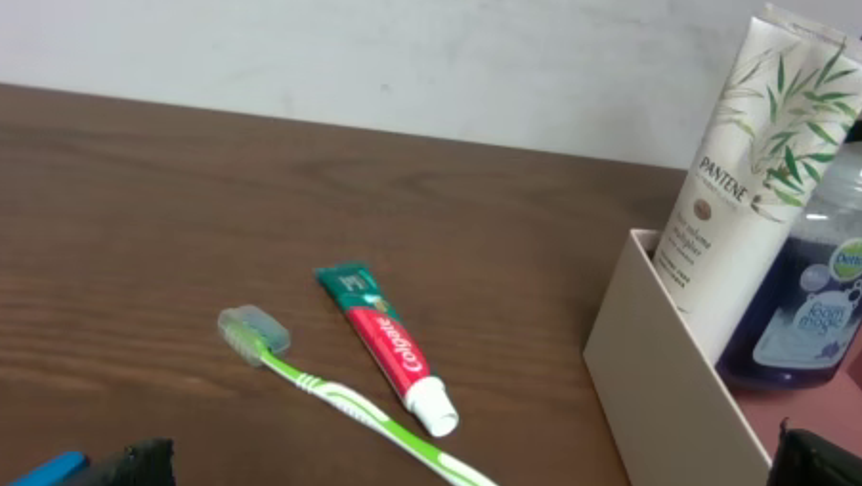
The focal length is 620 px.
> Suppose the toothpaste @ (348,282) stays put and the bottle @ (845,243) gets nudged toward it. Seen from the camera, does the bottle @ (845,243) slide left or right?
Left.
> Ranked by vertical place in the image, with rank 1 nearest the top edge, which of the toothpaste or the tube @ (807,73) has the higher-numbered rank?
The toothpaste.
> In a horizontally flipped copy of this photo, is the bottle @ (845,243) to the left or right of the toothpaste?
Left.
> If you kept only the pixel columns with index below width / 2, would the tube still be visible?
No.
